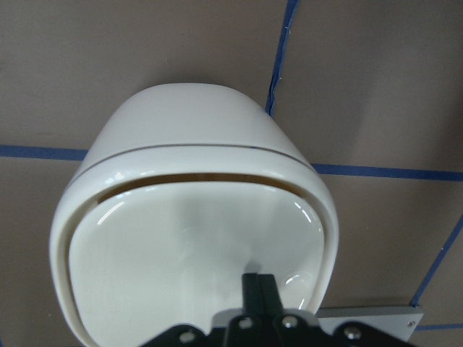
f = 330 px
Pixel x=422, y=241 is 0 centimetres above the work surface.
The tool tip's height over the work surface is 14 centimetres.
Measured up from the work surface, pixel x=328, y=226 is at 13 centimetres.
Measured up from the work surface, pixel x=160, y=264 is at 13 centimetres.
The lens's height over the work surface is 24 centimetres.
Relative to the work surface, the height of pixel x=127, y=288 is 13 centimetres.
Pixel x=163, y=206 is 13 centimetres above the work surface.
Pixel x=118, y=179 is 13 centimetres above the work surface.
